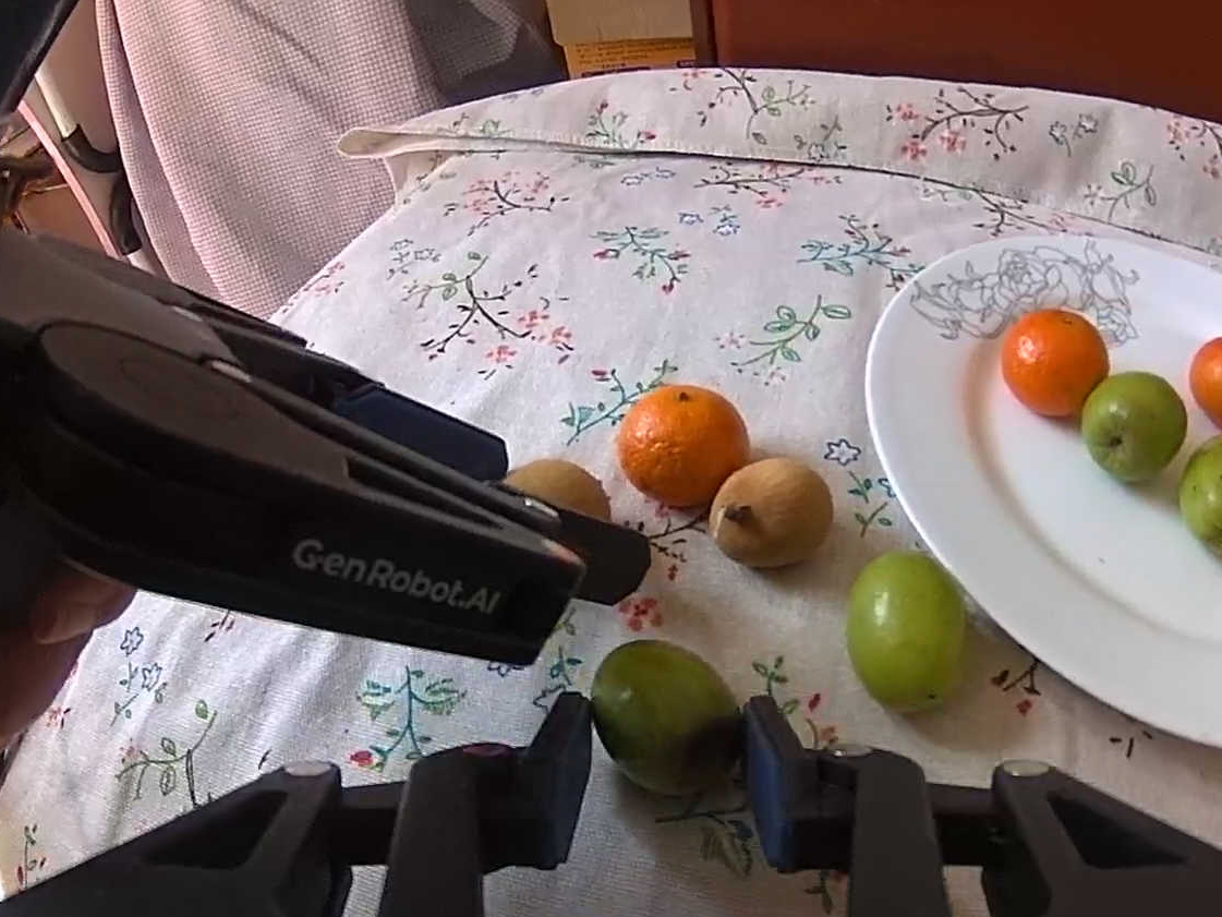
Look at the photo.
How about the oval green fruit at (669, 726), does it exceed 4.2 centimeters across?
nope

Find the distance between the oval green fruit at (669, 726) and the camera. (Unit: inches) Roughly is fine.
The camera is 5 inches from the oval green fruit at (669, 726).

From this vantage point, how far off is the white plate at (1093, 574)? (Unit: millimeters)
184 millimeters, roughly.

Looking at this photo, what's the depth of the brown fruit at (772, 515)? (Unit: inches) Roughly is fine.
About 7 inches from the camera.

